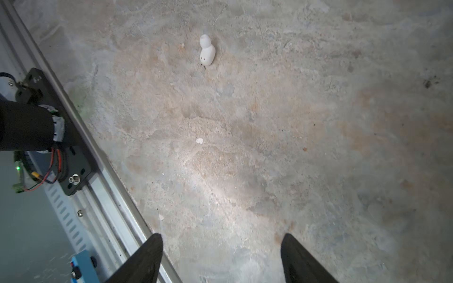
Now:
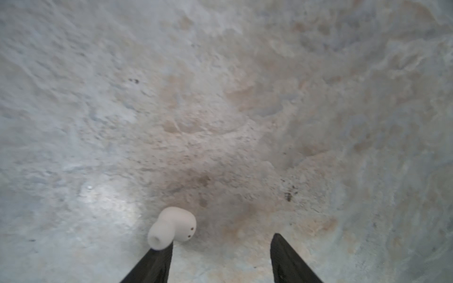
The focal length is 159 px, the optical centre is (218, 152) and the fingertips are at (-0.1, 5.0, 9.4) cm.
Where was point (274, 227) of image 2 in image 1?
[404, 106]
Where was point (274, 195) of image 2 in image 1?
[413, 79]
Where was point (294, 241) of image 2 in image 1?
[422, 127]
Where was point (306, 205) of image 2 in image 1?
[445, 96]
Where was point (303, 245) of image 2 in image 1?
[432, 135]
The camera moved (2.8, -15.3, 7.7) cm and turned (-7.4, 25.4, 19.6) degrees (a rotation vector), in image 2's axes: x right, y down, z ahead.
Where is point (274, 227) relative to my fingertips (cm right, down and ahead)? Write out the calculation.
Same point in image 1: (404, 106)
Lens distortion: small
With the camera's turn undone = (404, 106) rotated by (7.4, -25.4, -19.6) degrees = (275, 63)
Parallax in y = 63 - 227 = -164 px
Pixels from centre = 63 - 152 = -89 px
Depth = (focal length · move down - pixels from centre · move ahead) / parallax = (159 · (-15.3) - (-89) · 7.7) / (-164) = (-2432.7 - (-685.3)) / (-164) = -1747.4 / (-164) = 10.7 cm
Right of the camera ≈ 3.8 cm
Down from the camera ≈ 4.6 cm
From the fingertips = (right, down, depth) - fingertips = (3.8, 4.6, 10.7) - (-0.1, 5.0, 9.4) = (3.9, -0.4, 1.3) cm
Between the fingers? maybe
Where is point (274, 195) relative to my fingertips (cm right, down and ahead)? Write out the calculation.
Same point in image 1: (413, 79)
Lens distortion: small
With the camera's turn undone = (413, 79) rotated by (7.4, -25.4, -19.6) degrees = (275, 40)
Parallax in y = 40 - 195 = -155 px
Pixels from centre = 40 - 152 = -112 px
Depth = (focal length · move down - pixels from centre · move ahead) / parallax = (159 · (-15.3) - (-112) · 7.7) / (-155) = (-2432.7 - (-862.4)) / (-155) = -1570.3 / (-155) = 10.1 cm
Right of the camera = (x - centre x) · depth / focal length = (274 - 218) · 10.1 / 159 = 3.6 cm
Down from the camera = (y - centre y) · depth / focal length = (195 - 152) · 10.1 / 159 = 2.7 cm
From the fingertips = (right, down, depth) - fingertips = (3.6, 2.7, 10.1) - (-0.1, 5.0, 9.4) = (3.7, -2.3, 0.7) cm
Between the fingers? no
